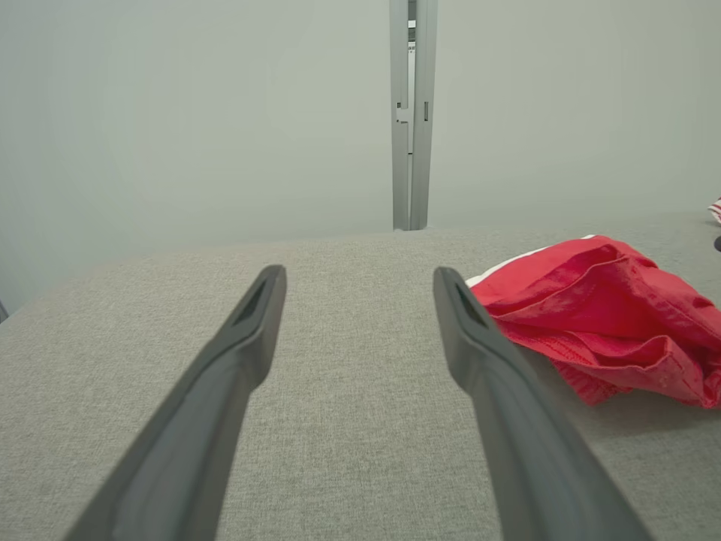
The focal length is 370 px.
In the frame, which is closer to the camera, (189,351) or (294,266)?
(189,351)

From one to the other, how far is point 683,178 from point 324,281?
90.6 centimetres

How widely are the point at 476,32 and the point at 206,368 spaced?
76.5 cm

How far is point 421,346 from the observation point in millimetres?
294

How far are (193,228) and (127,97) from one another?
0.930ft

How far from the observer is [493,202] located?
32.07 inches

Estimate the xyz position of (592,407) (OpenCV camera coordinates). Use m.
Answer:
(0.150, 0.089, 0.242)

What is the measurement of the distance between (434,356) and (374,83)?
0.573 m

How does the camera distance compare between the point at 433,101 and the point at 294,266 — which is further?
the point at 433,101

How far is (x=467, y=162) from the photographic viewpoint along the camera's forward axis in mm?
765

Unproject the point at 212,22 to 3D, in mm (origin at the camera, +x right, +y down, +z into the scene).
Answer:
(-258, -434, 603)

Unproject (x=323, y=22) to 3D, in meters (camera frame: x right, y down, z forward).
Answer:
(-0.065, -0.436, 0.618)

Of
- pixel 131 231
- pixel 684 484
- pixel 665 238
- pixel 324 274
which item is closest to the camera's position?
pixel 684 484

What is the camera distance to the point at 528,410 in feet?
0.232

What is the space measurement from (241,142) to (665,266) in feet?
2.261

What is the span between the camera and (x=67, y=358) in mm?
310

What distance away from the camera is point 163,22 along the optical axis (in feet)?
1.957

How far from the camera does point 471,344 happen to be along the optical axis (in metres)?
0.088

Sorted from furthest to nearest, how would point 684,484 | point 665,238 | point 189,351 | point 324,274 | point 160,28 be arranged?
point 160,28
point 665,238
point 324,274
point 189,351
point 684,484

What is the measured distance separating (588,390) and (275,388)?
0.208 m

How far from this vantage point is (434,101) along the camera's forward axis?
0.698 m

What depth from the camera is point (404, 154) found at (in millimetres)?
748

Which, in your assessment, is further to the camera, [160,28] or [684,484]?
[160,28]
